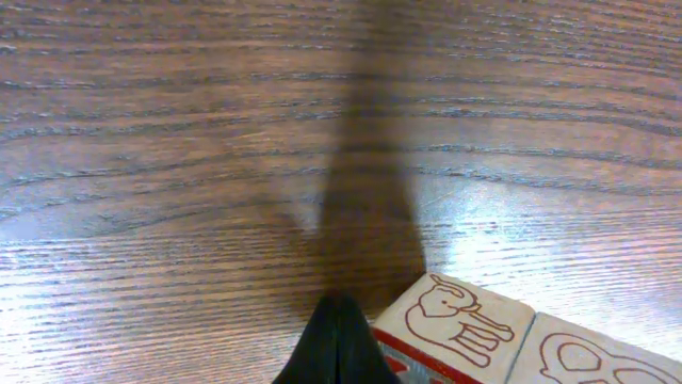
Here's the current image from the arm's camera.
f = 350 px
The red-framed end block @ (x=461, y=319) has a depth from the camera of 83 mm.
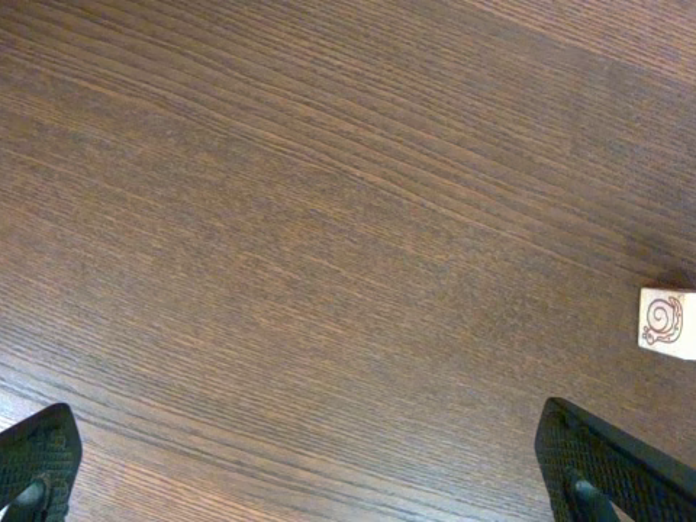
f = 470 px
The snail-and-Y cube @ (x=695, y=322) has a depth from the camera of 222 mm.
